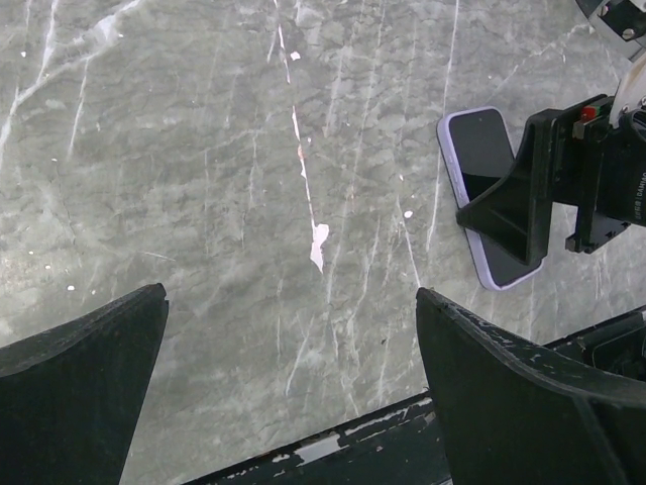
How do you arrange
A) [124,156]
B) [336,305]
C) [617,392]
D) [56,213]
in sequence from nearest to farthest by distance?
1. [617,392]
2. [56,213]
3. [124,156]
4. [336,305]

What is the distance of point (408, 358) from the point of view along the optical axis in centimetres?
32.3

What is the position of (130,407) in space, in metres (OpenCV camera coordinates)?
(-0.054, 0.047, 0.120)

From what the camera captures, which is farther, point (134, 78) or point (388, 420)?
point (388, 420)

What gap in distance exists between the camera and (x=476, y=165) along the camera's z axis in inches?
14.60

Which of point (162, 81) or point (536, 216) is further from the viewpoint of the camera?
point (536, 216)

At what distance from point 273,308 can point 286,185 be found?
0.08 metres

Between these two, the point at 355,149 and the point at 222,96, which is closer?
the point at 222,96

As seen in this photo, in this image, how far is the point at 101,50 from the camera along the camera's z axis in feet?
0.80

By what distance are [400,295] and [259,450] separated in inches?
5.68

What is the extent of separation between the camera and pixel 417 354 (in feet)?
1.08

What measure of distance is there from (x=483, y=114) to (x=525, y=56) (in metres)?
0.11

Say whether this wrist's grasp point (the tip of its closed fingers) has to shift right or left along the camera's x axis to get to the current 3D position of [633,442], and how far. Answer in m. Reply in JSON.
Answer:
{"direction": "right", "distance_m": 0.049}

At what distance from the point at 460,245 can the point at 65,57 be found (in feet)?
1.00

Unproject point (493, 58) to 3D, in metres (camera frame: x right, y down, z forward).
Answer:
(0.159, -0.173, 0.413)

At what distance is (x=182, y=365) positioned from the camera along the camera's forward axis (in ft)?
0.80

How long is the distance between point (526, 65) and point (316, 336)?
0.35 metres

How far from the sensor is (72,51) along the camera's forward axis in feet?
0.77

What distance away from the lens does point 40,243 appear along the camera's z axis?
8.53 inches

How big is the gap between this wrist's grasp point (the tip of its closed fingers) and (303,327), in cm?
14.0

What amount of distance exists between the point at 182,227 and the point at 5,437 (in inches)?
7.50

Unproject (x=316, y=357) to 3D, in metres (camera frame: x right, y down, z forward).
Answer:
(-0.005, 0.075, 0.287)

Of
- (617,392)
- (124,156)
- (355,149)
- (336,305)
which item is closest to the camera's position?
(617,392)

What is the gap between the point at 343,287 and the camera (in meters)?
0.30

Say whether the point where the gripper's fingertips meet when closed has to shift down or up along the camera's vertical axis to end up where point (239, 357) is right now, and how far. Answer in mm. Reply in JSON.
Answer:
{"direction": "down", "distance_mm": 51}

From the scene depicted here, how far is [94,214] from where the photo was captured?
0.23 metres

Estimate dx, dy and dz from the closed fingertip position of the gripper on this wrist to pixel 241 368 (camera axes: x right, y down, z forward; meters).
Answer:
(-0.037, 0.057, 0.112)
